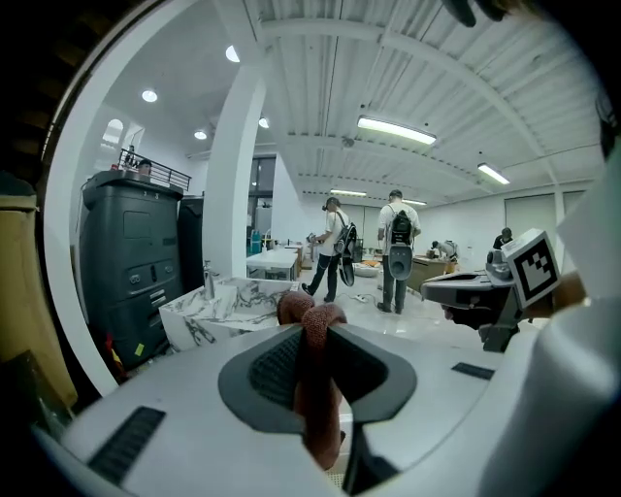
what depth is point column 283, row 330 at 9 centimetres.
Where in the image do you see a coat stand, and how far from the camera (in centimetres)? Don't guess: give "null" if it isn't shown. null
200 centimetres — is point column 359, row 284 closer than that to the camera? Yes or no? No.
